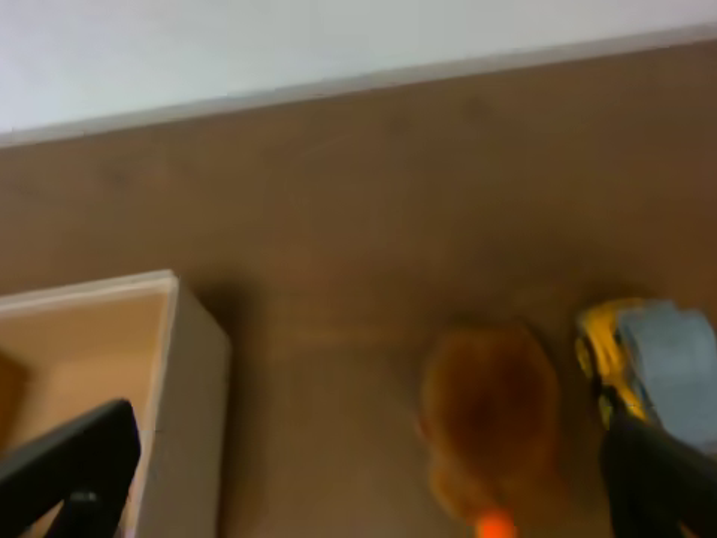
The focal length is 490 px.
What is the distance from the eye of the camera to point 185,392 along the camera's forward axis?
30.7cm

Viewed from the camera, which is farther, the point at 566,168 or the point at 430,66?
the point at 430,66

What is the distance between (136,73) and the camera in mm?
564

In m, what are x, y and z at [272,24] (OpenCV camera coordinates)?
(-0.092, -0.262, 0.518)

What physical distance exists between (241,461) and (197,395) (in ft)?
0.211

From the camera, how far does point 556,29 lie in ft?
1.718

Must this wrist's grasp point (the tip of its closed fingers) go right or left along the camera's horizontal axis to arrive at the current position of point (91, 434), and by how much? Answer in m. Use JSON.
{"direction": "left", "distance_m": 0.046}

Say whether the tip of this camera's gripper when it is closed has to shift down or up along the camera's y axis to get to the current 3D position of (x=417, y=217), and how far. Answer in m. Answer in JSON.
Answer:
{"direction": "up", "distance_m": 0.082}

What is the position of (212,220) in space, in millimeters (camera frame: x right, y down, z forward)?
(-146, -49, 488)

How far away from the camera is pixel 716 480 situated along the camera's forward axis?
0.066 m

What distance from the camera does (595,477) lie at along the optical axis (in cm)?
30.4

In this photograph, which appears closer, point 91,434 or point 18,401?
point 91,434

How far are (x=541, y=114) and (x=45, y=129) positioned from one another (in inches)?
23.93

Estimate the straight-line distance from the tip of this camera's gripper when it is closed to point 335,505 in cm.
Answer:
25.8

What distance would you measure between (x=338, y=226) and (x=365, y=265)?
0.054m

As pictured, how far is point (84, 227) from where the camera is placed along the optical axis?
514mm

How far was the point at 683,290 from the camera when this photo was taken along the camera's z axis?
36.3 cm

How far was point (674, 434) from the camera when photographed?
0.255 metres

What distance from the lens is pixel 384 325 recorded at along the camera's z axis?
0.391m

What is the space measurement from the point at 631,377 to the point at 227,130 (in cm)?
47.7

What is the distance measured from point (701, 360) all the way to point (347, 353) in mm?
233

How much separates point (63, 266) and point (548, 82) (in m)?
0.541

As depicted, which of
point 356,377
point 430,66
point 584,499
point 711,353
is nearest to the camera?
point 711,353

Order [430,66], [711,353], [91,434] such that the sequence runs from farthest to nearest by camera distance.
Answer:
[430,66], [711,353], [91,434]

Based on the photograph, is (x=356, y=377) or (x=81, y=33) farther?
(x=81, y=33)

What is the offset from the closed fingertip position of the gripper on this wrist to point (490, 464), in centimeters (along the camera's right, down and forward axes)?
(7.1, 7.2, 16.9)

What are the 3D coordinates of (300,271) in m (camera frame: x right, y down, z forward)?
(-0.051, 0.002, 0.435)
